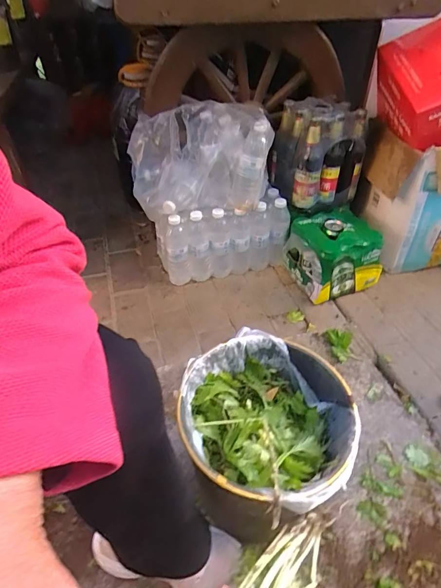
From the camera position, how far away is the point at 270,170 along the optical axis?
1124 mm

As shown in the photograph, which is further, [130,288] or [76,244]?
[130,288]

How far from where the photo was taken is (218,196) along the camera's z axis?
1.025 meters

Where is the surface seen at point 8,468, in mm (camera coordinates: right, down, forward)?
(-105, 86, 186)

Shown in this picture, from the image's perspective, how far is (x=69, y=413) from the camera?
22.8 cm

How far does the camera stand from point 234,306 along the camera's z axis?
105.6 cm

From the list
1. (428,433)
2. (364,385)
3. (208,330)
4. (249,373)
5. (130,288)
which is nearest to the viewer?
(249,373)

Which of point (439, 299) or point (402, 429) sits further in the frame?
point (439, 299)

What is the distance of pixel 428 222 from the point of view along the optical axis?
104.8 centimetres

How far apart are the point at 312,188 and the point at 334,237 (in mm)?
146

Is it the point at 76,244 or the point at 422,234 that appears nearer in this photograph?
the point at 76,244

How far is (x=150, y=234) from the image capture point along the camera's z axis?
1267mm

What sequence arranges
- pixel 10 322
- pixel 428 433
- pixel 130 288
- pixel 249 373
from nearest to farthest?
pixel 10 322 → pixel 249 373 → pixel 428 433 → pixel 130 288

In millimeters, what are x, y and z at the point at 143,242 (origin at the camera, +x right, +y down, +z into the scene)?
(-259, -174, 1267)

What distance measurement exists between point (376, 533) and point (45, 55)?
103.23 inches

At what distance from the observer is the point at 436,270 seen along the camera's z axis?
45.88 inches

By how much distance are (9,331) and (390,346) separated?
89.2 centimetres

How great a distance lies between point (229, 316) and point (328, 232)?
0.356 m

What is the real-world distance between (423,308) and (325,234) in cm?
34.1

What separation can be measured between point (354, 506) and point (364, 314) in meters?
0.504

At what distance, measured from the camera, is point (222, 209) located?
3.306ft

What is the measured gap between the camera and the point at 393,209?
1.053 m

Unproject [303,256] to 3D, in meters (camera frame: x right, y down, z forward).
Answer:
(0.227, -0.102, 1.037)
